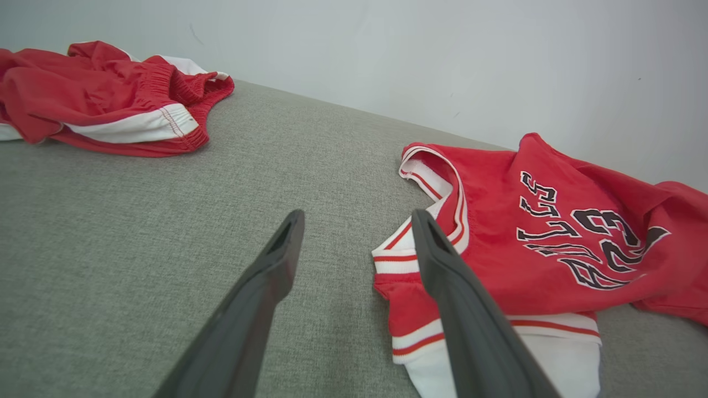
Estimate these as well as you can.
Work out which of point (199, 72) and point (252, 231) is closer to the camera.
point (252, 231)
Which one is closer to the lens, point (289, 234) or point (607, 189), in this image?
point (289, 234)
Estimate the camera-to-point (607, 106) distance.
579 mm
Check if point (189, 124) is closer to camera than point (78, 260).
no
